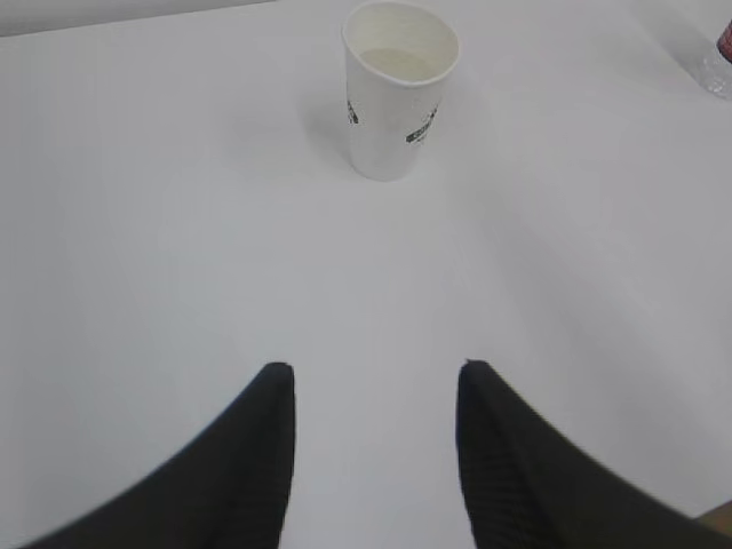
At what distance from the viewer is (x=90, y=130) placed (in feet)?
1.571

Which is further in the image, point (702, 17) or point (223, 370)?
point (702, 17)

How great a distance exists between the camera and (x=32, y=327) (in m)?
0.380

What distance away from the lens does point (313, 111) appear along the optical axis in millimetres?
514

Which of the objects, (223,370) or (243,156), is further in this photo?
(243,156)

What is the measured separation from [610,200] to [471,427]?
43.3 centimetres

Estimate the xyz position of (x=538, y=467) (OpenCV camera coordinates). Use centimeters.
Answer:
(2.4, 2.9, 7.8)

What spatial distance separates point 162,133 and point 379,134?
0.631 ft

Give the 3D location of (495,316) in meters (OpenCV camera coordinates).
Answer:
(0.095, 0.045, 0.415)

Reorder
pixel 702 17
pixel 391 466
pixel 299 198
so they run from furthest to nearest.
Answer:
pixel 702 17 > pixel 299 198 > pixel 391 466

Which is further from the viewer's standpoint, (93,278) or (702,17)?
(702,17)

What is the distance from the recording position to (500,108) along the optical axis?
0.537 metres

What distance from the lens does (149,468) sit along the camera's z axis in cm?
33.8

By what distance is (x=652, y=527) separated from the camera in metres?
0.065

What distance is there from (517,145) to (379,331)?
0.229 meters

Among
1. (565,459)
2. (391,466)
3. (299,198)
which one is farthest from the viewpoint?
(299,198)

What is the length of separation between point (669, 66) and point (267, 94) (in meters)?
0.417

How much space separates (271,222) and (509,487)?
14.93 inches

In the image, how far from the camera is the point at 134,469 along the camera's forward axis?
1.107 ft

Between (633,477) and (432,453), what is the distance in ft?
0.421

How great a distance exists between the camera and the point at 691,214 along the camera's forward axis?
1.589 ft

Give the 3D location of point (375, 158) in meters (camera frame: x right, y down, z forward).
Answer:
(0.008, -0.079, 0.456)

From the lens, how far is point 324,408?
36.6cm
